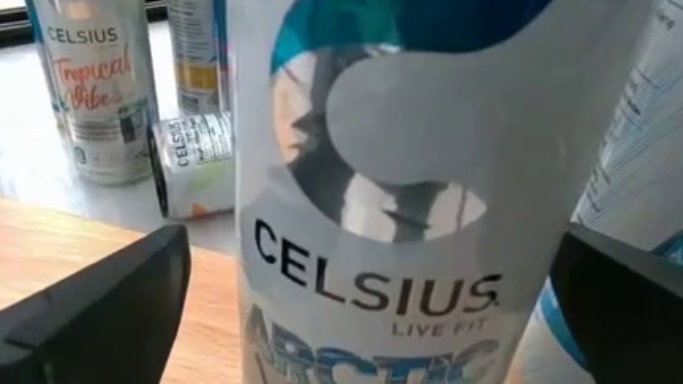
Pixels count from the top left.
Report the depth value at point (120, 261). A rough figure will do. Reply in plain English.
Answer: About 84 mm.
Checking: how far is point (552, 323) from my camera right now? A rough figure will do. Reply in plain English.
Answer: The camera is 155 mm from point (552, 323).
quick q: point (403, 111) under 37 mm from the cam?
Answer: No.
